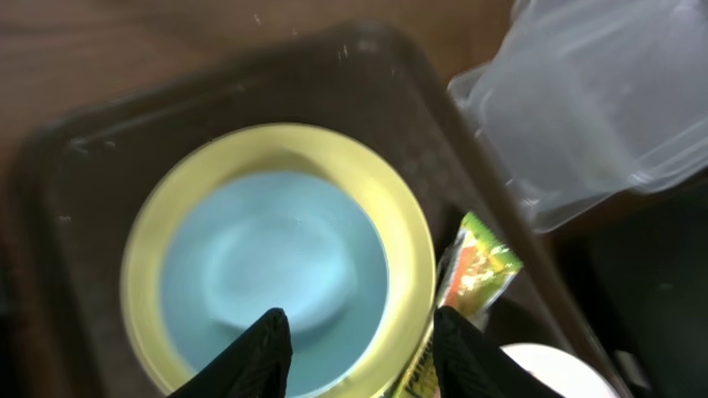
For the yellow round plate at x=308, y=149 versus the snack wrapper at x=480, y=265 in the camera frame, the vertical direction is up.
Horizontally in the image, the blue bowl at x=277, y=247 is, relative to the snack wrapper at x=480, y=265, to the left.
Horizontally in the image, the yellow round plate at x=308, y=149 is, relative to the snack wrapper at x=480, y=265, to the left.
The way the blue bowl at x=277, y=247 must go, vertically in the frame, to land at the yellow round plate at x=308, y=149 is up.
